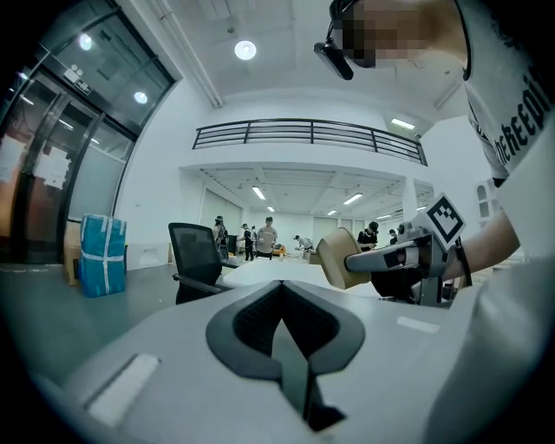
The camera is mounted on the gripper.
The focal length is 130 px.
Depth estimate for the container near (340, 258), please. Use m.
roughly 0.194 m

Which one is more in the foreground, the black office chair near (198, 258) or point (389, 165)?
the black office chair near (198, 258)

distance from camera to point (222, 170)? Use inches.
roughly 129.3 in

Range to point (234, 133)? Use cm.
roughly 268.8 cm

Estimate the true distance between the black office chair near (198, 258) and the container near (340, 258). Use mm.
roughly 1007 mm

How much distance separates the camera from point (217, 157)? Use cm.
roughly 247.0 cm

